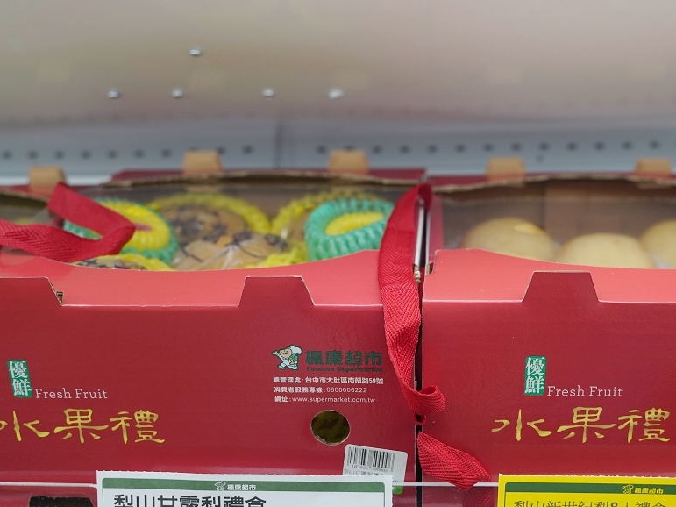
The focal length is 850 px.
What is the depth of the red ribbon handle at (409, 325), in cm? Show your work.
Endpoints: (403, 194), (462, 489)
Physical span ≈ 21.9 cm
Apparent span = sqrt((462 - 403)^2 + (489 - 194)^2) = 301 px
Distance = focal length * physical span / apparent span = 850 * 21.9 / 301 = 61.8 cm
